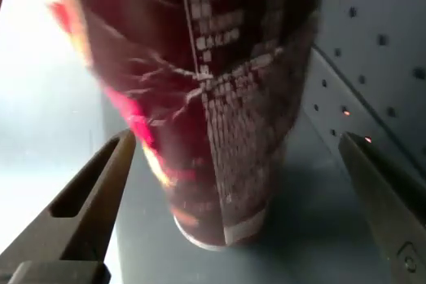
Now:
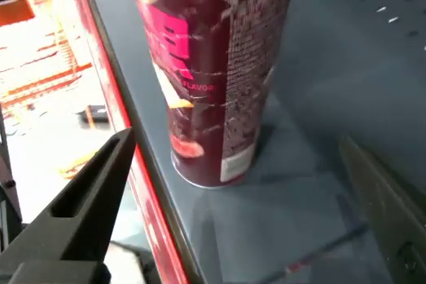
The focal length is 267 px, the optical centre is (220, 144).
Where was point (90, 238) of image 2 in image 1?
on the gripper
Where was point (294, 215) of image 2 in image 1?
out of view
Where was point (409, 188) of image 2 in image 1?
on the gripper
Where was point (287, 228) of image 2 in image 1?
out of view
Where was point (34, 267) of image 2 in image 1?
on the gripper
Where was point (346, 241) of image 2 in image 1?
out of view
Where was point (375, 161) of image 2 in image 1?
on the gripper
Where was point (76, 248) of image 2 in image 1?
on the gripper
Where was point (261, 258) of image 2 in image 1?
out of view
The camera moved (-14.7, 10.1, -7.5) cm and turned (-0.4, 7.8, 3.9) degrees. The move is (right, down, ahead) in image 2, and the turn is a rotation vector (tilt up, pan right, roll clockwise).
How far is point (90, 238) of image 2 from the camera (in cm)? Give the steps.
In image 1: it moves with the camera, so can't triangulate
Estimated depth: about 8.0 cm
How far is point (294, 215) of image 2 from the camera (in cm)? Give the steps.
In image 1: out of view, so can't triangulate
Estimated depth: about 20.6 cm
